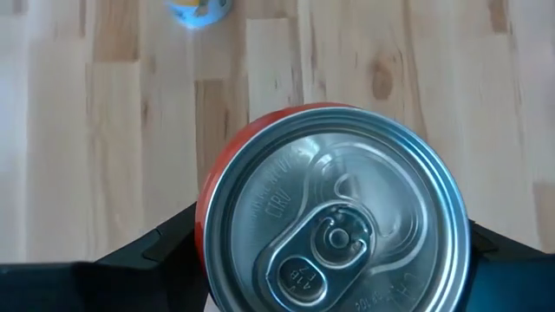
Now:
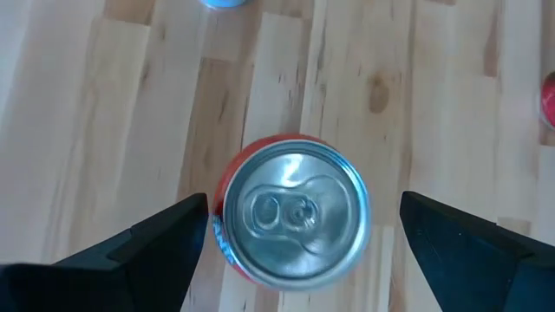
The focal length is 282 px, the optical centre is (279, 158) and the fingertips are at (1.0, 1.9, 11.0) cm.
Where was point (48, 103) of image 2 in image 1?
[61, 158]
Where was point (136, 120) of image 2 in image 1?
[146, 157]
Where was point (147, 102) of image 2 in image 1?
[153, 138]
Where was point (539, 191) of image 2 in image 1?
out of view
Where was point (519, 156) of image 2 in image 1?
[546, 111]
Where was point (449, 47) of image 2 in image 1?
[449, 11]
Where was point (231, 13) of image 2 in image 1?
[215, 29]
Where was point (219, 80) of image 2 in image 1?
[216, 100]
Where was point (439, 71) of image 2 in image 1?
[442, 40]
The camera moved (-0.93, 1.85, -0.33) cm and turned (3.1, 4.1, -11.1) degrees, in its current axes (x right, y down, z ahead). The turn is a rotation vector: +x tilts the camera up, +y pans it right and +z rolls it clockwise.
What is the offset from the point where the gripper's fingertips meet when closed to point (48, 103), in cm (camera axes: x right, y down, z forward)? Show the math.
Same point in image 1: (61, 158)
Lens distortion: small
Without the rotation = (61, 158) rotated by (-3.1, -4.1, 11.1) degrees = (30, 127)
Shift in y = 127 - 103 = 24 px
Pixels from centre = 127 - 158 = -31 px
Depth = (focal length × move down - pixels from centre × move ahead) / shift = (282 × 1.85 - (-31) × (-0.33)) / 24 = (521.7 - 10.23) / 24 = 511.47 / 24 = 21.3 cm
Right of the camera ≈ -17.8 cm
Down from the camera ≈ -4.2 cm
From the fingertips = (right, down, depth) - fingertips = (-17.8, -4.2, 21.3) - (1.0, 1.9, 11.0) = (-18.8, -6.1, 10.3) cm
If I closed now, would that point be between the fingertips? no
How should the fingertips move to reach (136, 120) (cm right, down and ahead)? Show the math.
Same point in image 1: (146, 157)
Lens distortion: small
Without the rotation = (146, 157) rotated by (-3.1, -4.1, 11.1) degrees = (122, 144)
Shift in y = 144 - 120 = 24 px
Pixels from centre = 144 - 158 = -14 px
Depth = (focal length × move down - pixels from centre × move ahead) / shift = (282 × 1.85 - (-14) × (-0.33)) / 24 = (521.7 - 4.62) / 24 = 517.08 / 24 = 21.5 cm
Right of the camera = (x - centre x) × depth / focal length = (136 - 279) × 21.5 / 282 = -10.9 cm
Down from the camera = (y - centre y) × depth / focal length = (120 - 158) × 21.5 / 282 = -2.9 cm
From the fingertips = (right, down, depth) - fingertips = (-10.9, -2.9, 21.5) - (1.0, 1.9, 11.0) = (-11.9, -4.8, 10.5) cm
If I closed now, would that point be between the fingertips? no
